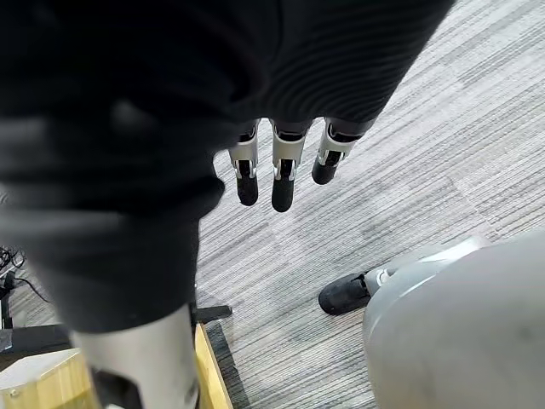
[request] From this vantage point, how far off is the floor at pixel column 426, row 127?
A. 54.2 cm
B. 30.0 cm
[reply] A
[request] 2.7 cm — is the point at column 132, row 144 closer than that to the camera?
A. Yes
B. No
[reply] B
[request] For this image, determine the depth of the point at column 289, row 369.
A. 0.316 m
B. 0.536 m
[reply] B
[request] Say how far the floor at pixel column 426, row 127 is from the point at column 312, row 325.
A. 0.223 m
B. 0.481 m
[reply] B
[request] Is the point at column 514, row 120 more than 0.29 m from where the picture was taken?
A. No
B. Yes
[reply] B
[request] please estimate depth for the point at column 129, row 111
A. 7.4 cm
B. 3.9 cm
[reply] B
